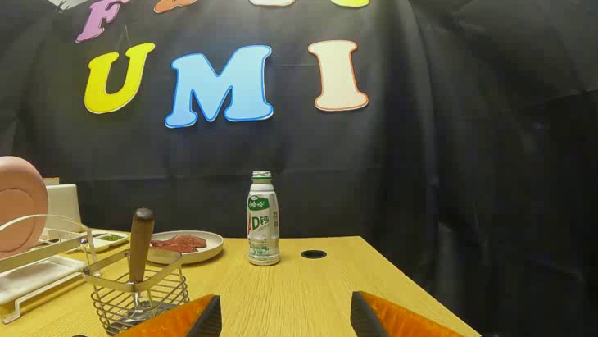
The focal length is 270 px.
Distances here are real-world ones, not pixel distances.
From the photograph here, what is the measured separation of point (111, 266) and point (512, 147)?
0.894m

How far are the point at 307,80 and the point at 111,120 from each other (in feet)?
2.254

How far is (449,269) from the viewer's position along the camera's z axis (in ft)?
2.067

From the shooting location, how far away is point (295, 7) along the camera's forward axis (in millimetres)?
844

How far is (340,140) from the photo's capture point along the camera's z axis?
2.587 feet

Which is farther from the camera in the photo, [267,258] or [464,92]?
[464,92]

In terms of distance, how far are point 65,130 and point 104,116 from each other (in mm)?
221

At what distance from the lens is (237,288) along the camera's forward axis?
0.352m

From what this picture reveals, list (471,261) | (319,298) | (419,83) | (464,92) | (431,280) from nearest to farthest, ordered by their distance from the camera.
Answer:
1. (319,298)
2. (471,261)
3. (464,92)
4. (431,280)
5. (419,83)

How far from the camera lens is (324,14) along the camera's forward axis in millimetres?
845

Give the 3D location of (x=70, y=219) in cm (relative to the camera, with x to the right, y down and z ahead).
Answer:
(-64.8, 14.5, 54.1)

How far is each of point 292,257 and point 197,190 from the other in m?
0.394

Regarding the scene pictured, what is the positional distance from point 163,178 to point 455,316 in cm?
81.7

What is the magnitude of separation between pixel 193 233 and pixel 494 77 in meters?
0.882

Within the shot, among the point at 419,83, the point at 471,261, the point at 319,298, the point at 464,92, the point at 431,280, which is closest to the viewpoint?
the point at 319,298

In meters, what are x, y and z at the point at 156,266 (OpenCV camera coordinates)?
(-0.274, 0.210, 0.428)

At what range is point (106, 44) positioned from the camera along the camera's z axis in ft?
2.605

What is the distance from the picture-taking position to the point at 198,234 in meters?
0.618

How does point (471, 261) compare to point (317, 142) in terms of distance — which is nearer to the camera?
point (471, 261)

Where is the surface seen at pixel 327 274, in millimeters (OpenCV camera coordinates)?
(49, 201, 414)

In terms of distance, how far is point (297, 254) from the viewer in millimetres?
547

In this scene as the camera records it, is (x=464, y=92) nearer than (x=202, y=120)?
Yes

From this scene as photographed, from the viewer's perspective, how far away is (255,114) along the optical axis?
0.789 metres
